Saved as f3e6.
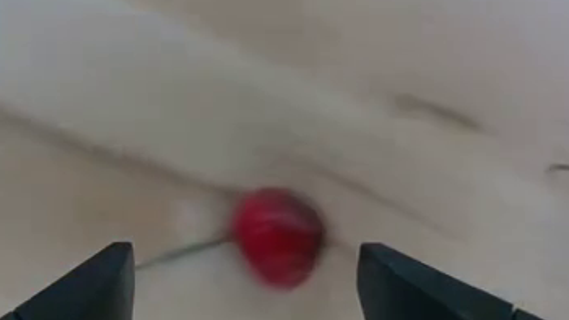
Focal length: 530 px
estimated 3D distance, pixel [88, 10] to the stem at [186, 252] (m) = 0.07
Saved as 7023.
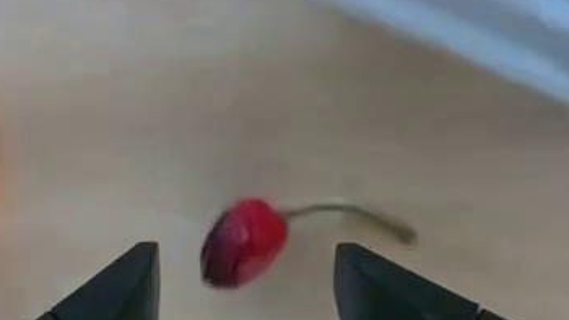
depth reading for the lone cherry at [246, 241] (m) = 0.12
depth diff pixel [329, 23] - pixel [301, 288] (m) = -0.02
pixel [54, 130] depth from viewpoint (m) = 0.14
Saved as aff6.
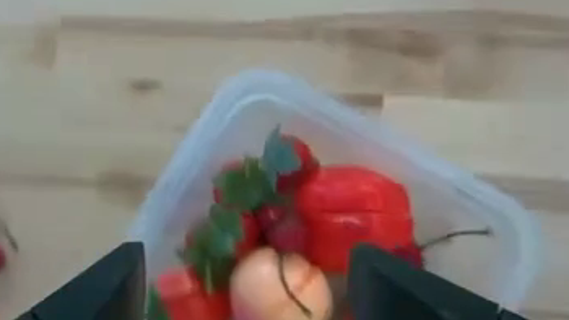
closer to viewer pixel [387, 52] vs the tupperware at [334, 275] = tupperware at [334, 275]
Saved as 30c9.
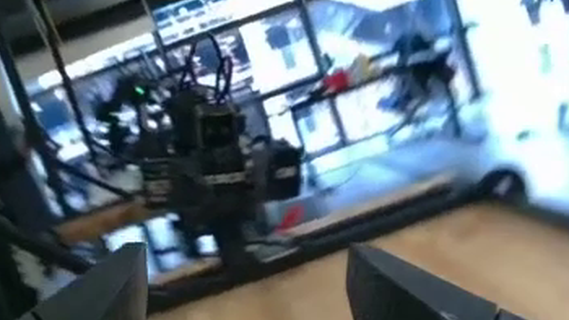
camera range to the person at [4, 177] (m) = 1.86
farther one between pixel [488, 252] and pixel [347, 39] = pixel [347, 39]
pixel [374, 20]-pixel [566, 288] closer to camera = pixel [566, 288]
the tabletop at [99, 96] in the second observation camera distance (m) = 0.13
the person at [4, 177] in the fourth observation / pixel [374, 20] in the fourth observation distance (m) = 3.34
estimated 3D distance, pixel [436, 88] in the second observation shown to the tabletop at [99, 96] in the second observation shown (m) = 0.08
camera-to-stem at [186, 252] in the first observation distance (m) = 0.14
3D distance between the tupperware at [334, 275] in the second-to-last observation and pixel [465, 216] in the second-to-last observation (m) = 0.09
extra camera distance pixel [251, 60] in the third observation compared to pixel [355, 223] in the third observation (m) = 0.08
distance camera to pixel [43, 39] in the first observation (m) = 0.12
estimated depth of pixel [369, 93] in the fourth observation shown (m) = 4.44
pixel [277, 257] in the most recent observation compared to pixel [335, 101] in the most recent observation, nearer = pixel [277, 257] in the most recent observation
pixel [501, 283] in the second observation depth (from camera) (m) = 0.14
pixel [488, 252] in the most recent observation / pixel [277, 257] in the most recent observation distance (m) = 0.28
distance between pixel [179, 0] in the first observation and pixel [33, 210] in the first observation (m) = 0.07
